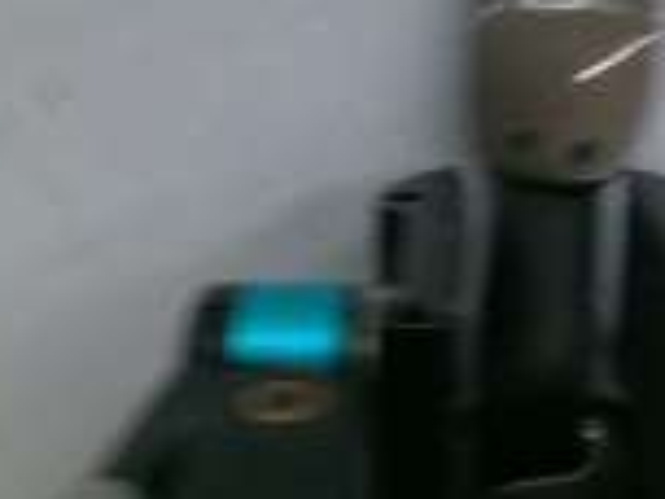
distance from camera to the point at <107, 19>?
4.6 inches
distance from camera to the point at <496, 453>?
3.5 inches
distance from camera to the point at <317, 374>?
3.0 inches
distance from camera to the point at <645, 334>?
3.3 inches
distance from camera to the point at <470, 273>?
3.7 inches
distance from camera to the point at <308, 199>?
4.5 inches
